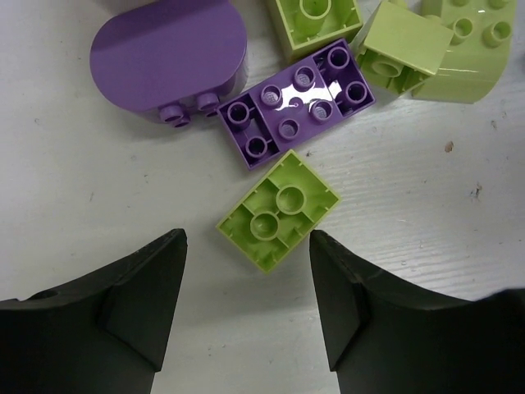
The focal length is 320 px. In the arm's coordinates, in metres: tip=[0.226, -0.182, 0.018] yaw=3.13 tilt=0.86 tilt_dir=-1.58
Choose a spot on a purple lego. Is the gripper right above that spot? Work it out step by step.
Purple lego: at (323, 89)
Spot straight below the gripper: (251, 236)
Offset right in the picture ≈ 0.032 m
Offset up in the picture ≈ 0.065 m
Picture right, in the arm's axes = (cos(yaw), sin(yaw)) = (cos(3.13), sin(3.13)) = (-1.000, 0.012)
Picture up, in the arm's axes = (-sin(yaw), cos(yaw)) = (-0.012, -1.000)
Move = offset right × picture right + offset up × picture up = 0.032 × (-1.000, 0.012) + 0.065 × (-0.012, -1.000) = (-0.033, -0.065) m
Target = tip + move = (0.226, -0.182) + (-0.033, -0.065) = (0.193, -0.247) m
Length of the move = √((-0.033)² + (-0.065)²) = 0.073 m
Lined up (within 0.02 m)? 0.073 ≥ 0.02, so no
